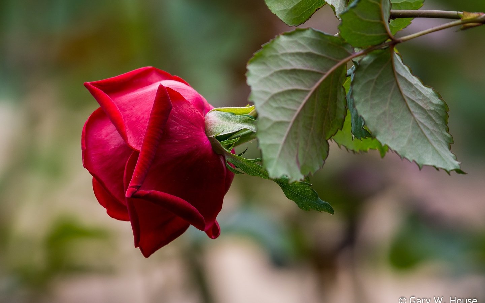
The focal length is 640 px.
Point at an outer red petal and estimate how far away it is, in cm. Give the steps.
Location: (137, 100)
Edge pixels: (100, 104), (197, 92)
Size in pixels = √((197 - 100)² + (104 - 92)²) = 98 px
Real size ≈ 3.5 cm
Distance from the camera = focal length × real size / size in pixels = 640 × 3.5 / 98 = 22.9 cm
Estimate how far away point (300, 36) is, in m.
0.195
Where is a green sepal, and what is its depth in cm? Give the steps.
Location: (227, 123)
Edge pixels: (205, 123), (255, 122)
Size in pixels = √((255 - 205)² + (123 - 122)²) = 50 px
Real size ≈ 1.7 cm
Distance from the camera = focal length × real size / size in pixels = 640 × 1.7 / 50 = 21.8 cm
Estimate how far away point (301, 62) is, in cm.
19.5
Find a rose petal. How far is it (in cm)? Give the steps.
Location: (188, 162)
Edge pixels: (167, 89), (205, 229)
Size in pixels = √((205 - 167)² + (229 - 89)²) = 145 px
Real size ≈ 5.0 cm
Distance from the camera = focal length × real size / size in pixels = 640 × 5.0 / 145 = 22.1 cm
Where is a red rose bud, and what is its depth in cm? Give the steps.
Location: (154, 157)
Edge pixels: (123, 74), (182, 232)
Size in pixels = √((182 - 123)² + (232 - 74)²) = 169 px
Real size ≈ 5.9 cm
Distance from the camera = focal length × real size / size in pixels = 640 × 5.9 / 169 = 22.3 cm
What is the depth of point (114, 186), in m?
0.224
